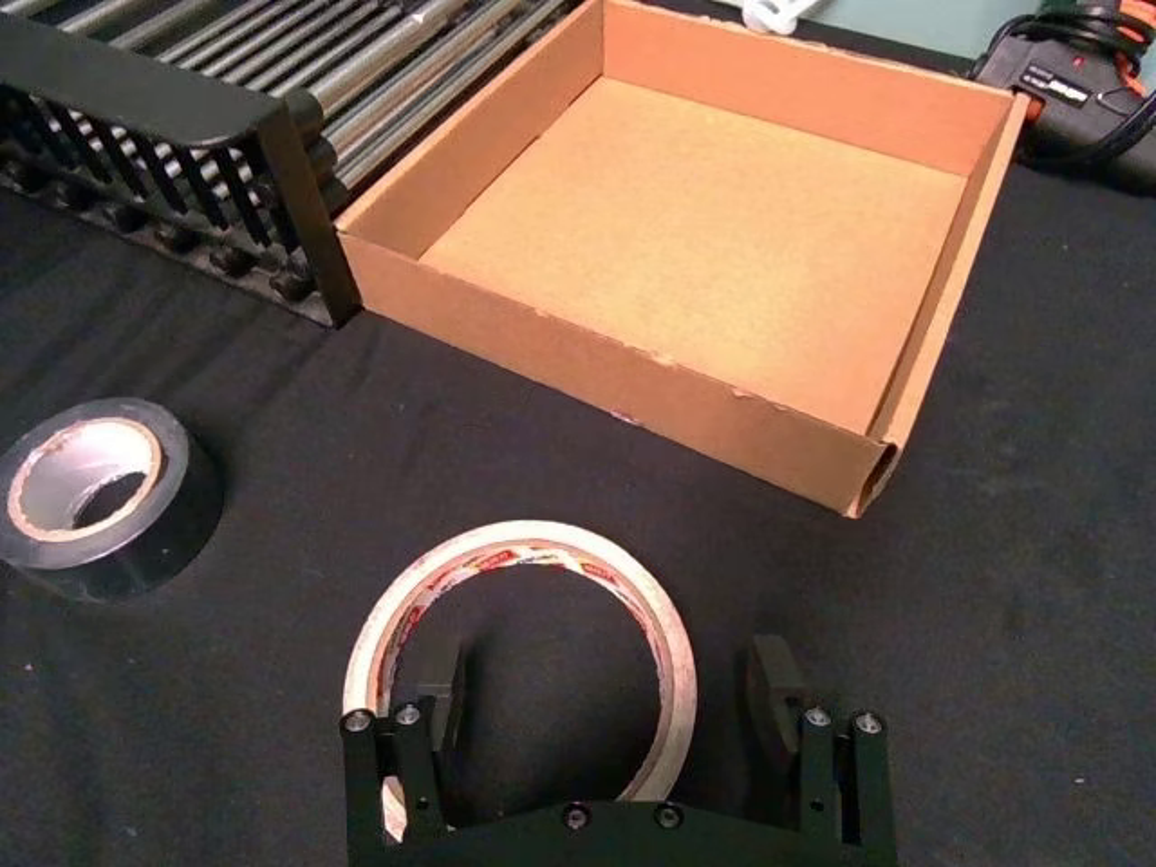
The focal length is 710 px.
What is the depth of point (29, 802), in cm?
18.1
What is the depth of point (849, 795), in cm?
14.3
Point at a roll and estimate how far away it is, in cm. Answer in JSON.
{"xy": [114, 528], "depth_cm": 19.8}
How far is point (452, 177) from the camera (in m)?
0.293
